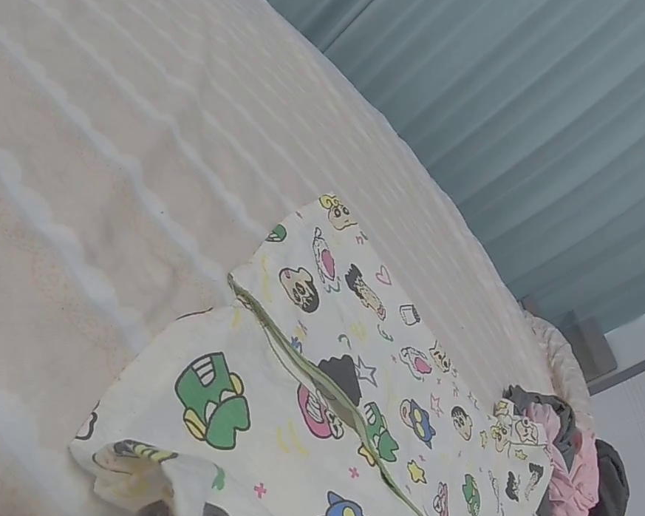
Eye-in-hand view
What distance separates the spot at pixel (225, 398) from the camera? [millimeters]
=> 174 mm
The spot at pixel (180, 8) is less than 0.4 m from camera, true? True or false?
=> False
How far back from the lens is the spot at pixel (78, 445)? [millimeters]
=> 111 mm
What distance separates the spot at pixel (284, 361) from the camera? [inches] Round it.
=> 9 in
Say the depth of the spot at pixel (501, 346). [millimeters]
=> 814 mm
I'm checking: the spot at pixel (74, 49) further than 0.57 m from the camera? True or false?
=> False
